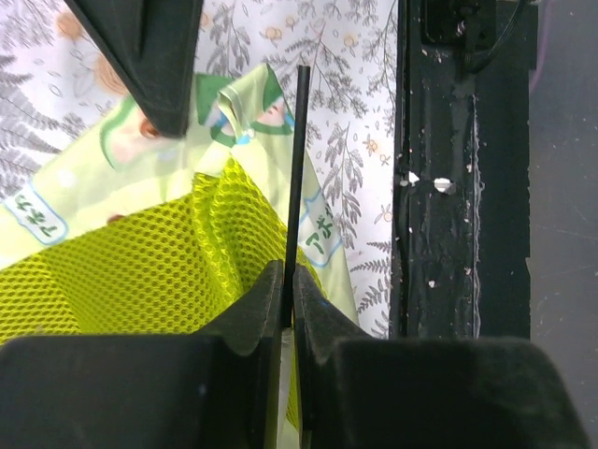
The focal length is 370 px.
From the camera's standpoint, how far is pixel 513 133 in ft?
1.119

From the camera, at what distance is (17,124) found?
29.0cm

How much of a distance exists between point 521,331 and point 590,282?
8.6 cm

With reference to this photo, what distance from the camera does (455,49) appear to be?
339 mm

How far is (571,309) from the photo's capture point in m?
0.343

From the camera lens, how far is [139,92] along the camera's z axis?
0.163 meters

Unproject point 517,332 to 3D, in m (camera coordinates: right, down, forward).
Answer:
(0.208, 0.097, 0.335)

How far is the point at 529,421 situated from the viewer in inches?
1.16

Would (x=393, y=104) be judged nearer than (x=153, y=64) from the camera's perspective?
No

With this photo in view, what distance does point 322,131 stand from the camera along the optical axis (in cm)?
32.0

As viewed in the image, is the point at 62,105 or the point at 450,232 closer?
the point at 62,105

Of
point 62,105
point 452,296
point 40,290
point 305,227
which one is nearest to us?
point 305,227

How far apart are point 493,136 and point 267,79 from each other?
26.7 centimetres

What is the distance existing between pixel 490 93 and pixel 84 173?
344mm

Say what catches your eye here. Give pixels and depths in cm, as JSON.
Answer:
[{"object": "fabric", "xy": [112, 186], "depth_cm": 17.7}, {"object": "thin black tent pole", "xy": [297, 168], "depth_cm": 12.8}]

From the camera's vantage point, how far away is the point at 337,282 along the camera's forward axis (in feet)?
0.521

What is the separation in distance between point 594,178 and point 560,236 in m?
0.068

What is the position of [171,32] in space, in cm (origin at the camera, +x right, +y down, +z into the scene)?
(-5.2, -8.4, 15.7)
